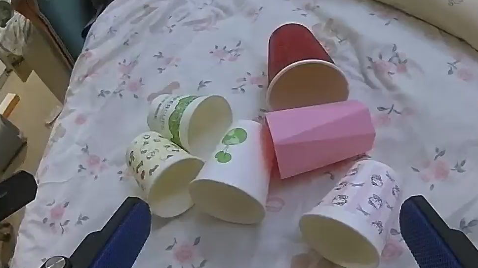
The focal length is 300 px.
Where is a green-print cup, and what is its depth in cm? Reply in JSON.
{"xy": [230, 188], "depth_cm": 23.7}
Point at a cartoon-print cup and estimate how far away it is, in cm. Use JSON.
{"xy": [348, 226], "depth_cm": 18.8}
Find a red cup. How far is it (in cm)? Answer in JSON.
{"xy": [304, 77], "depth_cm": 29.9}
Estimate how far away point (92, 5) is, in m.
0.602
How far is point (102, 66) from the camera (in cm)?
49.0
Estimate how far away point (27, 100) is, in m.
1.470
